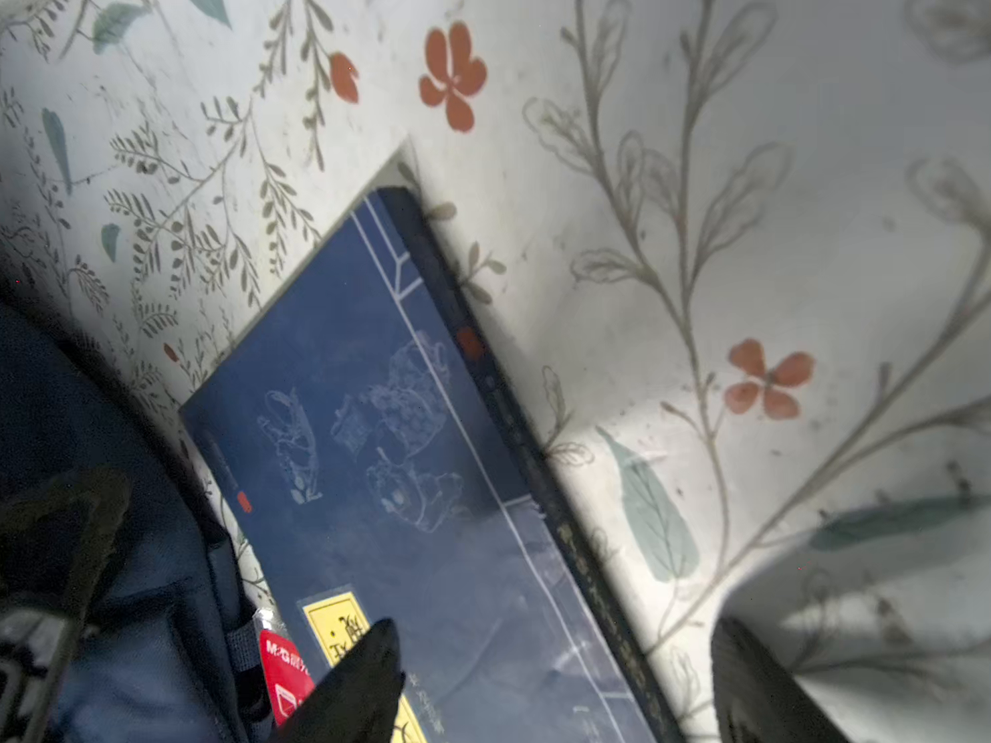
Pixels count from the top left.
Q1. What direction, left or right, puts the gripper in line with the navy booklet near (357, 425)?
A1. left

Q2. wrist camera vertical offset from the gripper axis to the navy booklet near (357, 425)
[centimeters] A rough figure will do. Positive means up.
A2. +3

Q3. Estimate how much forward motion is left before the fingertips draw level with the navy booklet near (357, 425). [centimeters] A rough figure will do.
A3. 4

